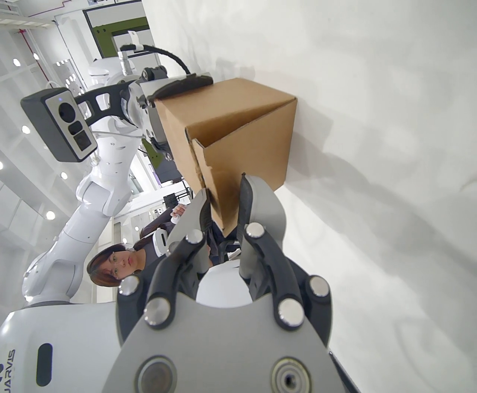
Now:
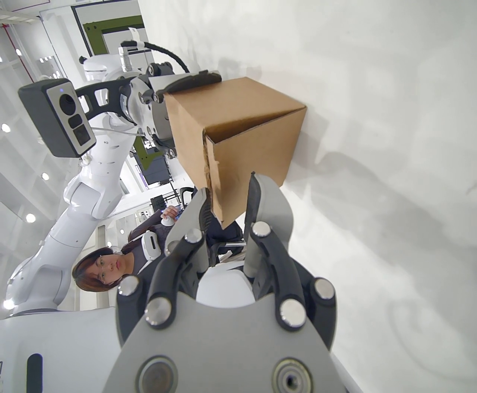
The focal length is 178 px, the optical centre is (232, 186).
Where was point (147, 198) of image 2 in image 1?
[160, 196]
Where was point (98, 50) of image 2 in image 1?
[108, 52]
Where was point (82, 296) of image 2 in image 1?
[99, 290]
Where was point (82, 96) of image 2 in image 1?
[84, 102]
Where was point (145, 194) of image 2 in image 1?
[158, 192]
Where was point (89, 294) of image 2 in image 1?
[105, 289]
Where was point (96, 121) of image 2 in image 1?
[101, 124]
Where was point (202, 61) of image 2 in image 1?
[202, 61]
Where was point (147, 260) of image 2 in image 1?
[156, 257]
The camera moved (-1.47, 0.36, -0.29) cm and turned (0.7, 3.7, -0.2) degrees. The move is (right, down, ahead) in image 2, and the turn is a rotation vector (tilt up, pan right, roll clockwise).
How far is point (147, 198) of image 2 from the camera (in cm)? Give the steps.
Match in image 1: (160, 196)
Lens distortion: small
Without the rotation = (160, 196) rotated by (-0.7, -3.7, 0.2) degrees = (146, 198)
Disparity in x = 146 − 147 = -1 px, too small to triangulate
Estimated depth ≈ 596.9 cm
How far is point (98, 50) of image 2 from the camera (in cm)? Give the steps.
Match in image 1: (108, 52)
Lens distortion: too large to triangulate
Estimated depth ≈ 69.3 cm
